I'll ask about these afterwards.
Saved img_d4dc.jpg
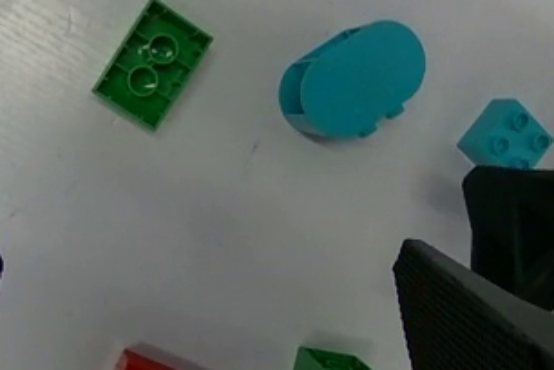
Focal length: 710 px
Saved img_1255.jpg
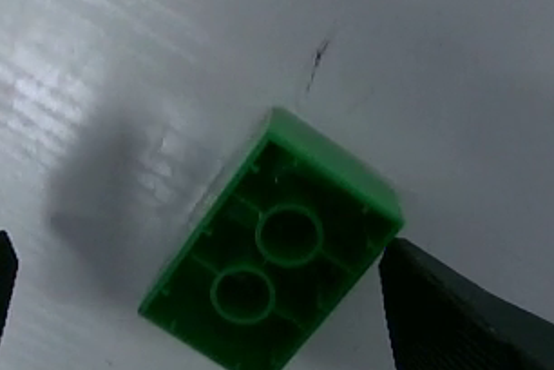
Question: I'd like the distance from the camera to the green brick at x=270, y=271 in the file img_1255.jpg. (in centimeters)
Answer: 13.9

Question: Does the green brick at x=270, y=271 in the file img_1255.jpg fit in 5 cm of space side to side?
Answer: Yep.

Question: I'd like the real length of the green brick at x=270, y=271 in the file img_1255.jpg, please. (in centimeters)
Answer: 5.0

